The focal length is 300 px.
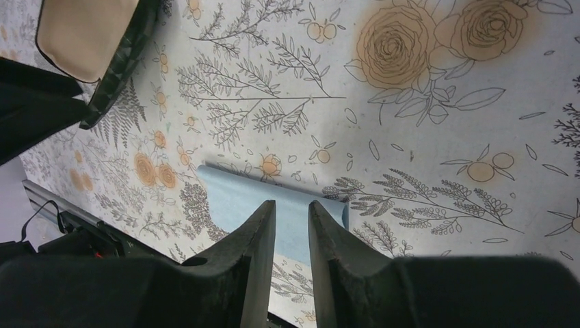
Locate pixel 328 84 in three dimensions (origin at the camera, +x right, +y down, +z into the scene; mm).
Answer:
(22, -50, 179)

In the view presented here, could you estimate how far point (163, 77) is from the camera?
0.263 m

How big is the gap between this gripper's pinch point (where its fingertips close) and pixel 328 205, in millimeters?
57

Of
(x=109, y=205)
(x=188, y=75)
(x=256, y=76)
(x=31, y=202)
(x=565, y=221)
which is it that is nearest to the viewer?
(x=565, y=221)

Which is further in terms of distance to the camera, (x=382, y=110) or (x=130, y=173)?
(x=130, y=173)

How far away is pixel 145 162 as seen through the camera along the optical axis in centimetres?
32.6

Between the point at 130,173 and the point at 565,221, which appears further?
the point at 130,173

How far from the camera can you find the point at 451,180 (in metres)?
0.157

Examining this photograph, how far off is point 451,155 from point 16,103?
0.259m

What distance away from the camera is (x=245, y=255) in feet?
0.258

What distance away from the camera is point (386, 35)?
0.153m

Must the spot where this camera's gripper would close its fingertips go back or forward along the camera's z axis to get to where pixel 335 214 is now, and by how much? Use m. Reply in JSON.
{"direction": "forward", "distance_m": 0.047}

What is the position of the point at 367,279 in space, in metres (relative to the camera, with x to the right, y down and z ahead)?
(0.011, 0.016, 0.042)

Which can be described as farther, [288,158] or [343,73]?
[288,158]

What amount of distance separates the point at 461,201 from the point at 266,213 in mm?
108

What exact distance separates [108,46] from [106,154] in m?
0.140

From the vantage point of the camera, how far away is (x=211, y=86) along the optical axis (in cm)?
23.4

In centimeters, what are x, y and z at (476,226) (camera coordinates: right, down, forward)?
(9.8, 3.2, 15.7)

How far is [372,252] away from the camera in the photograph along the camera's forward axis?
8.1 cm

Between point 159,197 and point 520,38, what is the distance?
33.6 centimetres

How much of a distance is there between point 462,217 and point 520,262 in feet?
0.473

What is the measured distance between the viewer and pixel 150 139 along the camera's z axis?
0.306 m

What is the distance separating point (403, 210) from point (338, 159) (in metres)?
0.050

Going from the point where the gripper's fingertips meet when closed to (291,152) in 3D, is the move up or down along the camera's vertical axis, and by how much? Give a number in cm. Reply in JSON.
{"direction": "up", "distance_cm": 2.9}

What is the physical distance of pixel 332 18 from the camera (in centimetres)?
16.5

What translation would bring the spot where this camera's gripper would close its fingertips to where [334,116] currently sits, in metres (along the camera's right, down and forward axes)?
(0.026, -0.050, 0.034)

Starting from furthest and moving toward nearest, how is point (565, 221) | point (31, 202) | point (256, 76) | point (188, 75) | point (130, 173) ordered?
point (31, 202), point (130, 173), point (188, 75), point (256, 76), point (565, 221)
